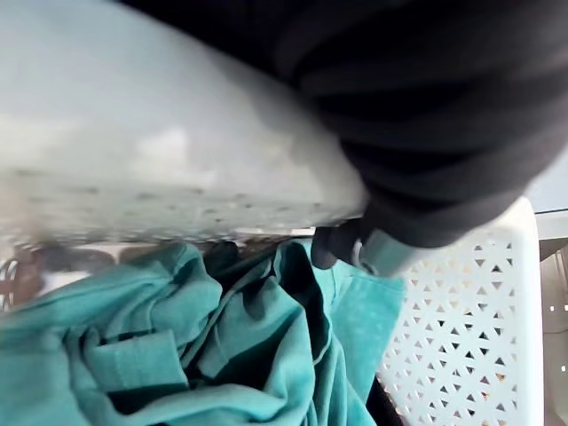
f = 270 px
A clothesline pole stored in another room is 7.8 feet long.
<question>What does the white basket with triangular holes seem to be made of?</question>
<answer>It seems to be made of plastic.</answer>
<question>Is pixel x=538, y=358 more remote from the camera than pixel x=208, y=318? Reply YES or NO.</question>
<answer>YES</answer>
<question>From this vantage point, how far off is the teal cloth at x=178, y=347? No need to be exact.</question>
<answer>107 millimetres</answer>
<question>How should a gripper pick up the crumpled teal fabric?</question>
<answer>Pinch a raised fold and lift slowly.</answer>
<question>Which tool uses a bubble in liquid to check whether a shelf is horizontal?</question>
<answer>A spirit level</answer>
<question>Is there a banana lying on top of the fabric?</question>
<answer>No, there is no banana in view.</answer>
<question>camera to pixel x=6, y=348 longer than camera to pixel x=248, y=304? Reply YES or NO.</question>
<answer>NO</answer>
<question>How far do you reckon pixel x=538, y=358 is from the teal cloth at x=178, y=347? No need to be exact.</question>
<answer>213 millimetres</answer>
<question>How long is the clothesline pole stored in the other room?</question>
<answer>7.8 feet</answer>
